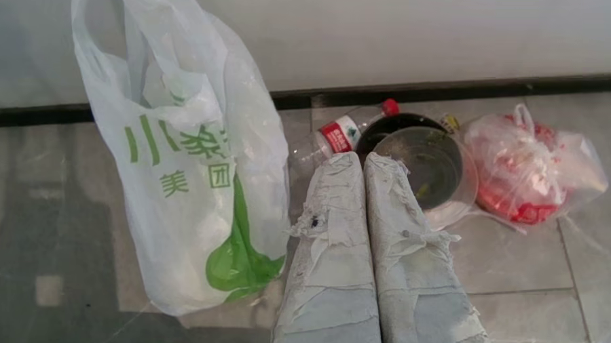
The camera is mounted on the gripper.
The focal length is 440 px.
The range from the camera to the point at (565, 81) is 801 millimeters.
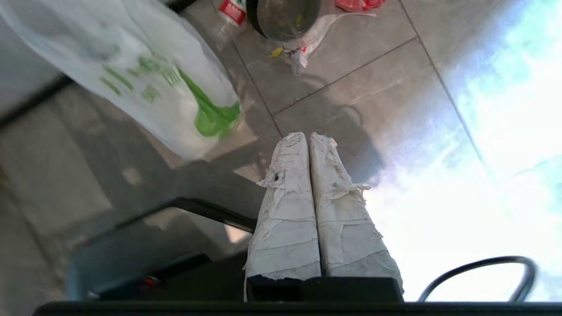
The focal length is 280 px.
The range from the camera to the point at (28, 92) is 768 millimeters.
